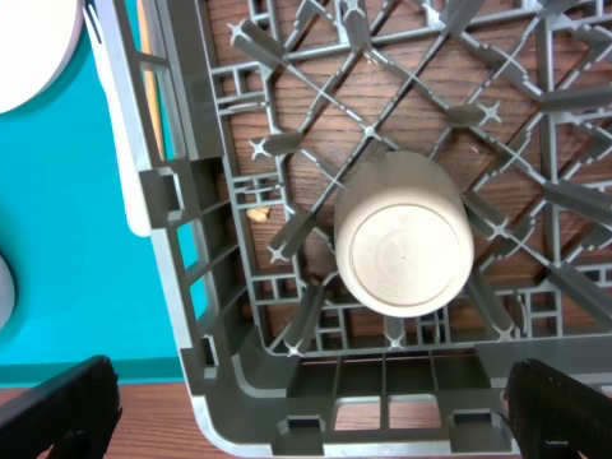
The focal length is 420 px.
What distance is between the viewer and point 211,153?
0.846 feet

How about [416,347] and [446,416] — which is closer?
[446,416]

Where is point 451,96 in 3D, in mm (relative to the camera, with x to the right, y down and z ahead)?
(92, -84, 256)

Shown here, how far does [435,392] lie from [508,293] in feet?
0.281

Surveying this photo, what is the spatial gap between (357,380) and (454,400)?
6.4 cm

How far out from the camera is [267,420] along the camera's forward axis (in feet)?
0.809

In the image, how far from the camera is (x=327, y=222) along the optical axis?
0.289 m

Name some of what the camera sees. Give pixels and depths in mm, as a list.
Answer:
- small cup (404, 250): 169 mm

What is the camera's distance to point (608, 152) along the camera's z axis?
23.0 cm

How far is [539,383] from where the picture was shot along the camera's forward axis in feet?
0.270

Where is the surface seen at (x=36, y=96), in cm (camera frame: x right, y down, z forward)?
(-20.1, -10.0, 30.9)

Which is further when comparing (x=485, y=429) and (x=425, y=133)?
(x=425, y=133)

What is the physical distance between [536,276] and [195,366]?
0.224 meters

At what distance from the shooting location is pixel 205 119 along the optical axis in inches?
10.07

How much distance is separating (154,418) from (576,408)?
372mm

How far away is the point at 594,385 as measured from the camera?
8.91 inches

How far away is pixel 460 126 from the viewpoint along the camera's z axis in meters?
0.237

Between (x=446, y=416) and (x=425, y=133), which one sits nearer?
(x=446, y=416)
